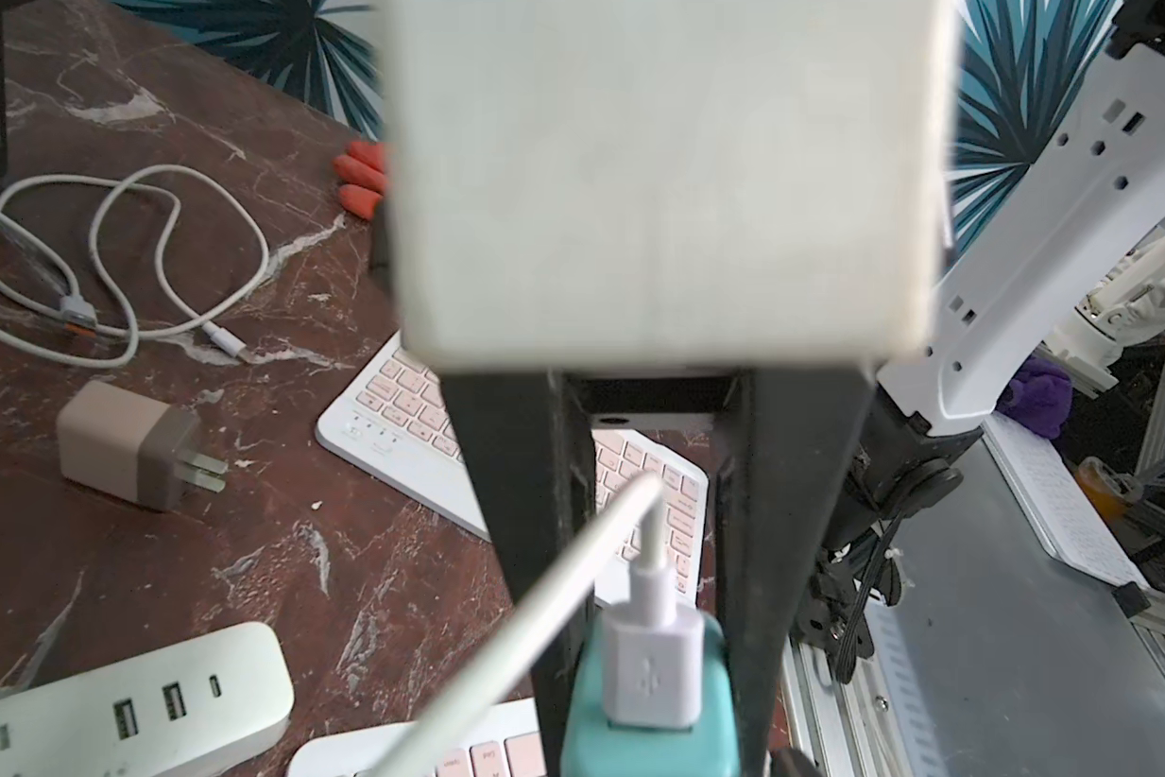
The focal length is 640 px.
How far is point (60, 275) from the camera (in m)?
0.34
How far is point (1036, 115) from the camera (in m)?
0.61
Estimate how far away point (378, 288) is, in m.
0.45
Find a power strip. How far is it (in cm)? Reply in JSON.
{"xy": [157, 718], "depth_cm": 21.8}
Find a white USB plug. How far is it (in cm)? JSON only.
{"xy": [648, 628], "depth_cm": 9.0}
